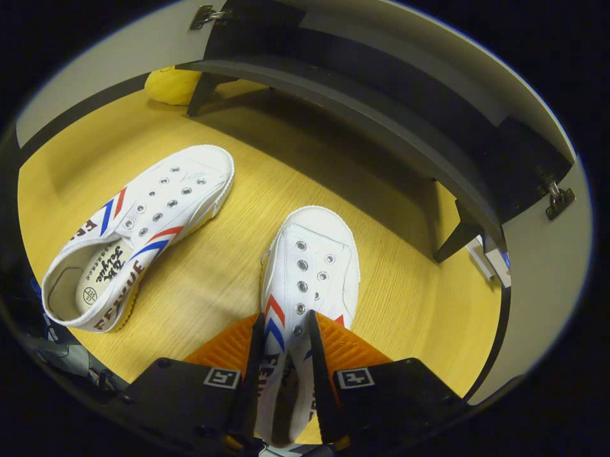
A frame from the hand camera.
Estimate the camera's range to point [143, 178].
0.12 m

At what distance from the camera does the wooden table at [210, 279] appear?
0.14 m

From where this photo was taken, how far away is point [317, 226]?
0.17 m

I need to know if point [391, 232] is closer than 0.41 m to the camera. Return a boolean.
True

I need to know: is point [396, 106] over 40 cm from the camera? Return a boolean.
False

